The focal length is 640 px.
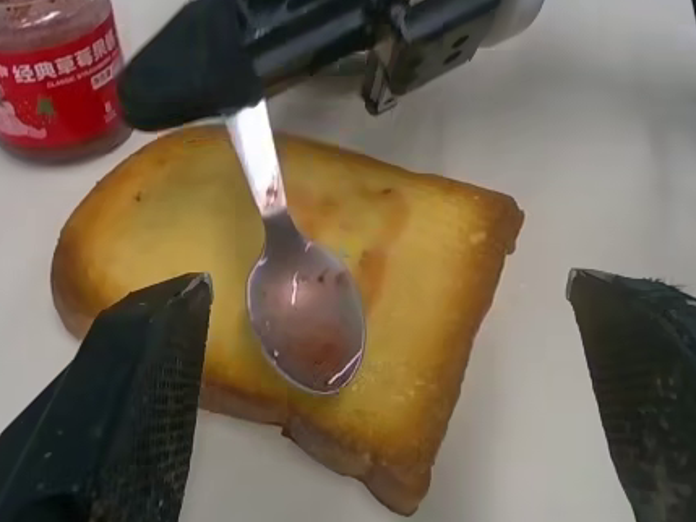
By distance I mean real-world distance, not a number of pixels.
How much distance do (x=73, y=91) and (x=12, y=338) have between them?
92 millimetres

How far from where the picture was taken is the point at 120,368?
2.77 inches

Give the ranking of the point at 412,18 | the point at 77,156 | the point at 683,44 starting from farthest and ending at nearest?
the point at 683,44 → the point at 77,156 → the point at 412,18

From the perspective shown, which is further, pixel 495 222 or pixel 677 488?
pixel 495 222

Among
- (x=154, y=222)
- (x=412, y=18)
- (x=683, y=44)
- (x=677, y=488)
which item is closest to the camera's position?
(x=677, y=488)

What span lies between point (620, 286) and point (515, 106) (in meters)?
0.216

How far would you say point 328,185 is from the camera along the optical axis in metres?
0.219

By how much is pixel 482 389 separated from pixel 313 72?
0.104 metres

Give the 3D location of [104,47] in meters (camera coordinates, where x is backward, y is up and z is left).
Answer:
(-0.231, 0.079, 0.090)

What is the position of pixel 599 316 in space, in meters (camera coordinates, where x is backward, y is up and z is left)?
(-0.094, -0.008, -0.036)

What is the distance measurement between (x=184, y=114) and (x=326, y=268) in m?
0.054

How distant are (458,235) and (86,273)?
0.378ft

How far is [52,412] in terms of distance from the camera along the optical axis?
0.214ft

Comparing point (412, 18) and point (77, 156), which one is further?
point (77, 156)

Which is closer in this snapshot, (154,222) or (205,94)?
(205,94)

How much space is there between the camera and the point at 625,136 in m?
0.277

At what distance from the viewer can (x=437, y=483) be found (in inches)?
6.75

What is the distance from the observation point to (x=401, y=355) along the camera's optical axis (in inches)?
6.87

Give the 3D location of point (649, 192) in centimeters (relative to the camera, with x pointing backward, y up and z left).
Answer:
(-25.4, 2.7, -11.9)

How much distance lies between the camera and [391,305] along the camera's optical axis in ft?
0.610

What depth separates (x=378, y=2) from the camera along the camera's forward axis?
0.523 feet

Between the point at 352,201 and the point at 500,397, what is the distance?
7.8 cm

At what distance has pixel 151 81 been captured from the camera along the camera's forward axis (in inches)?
6.27
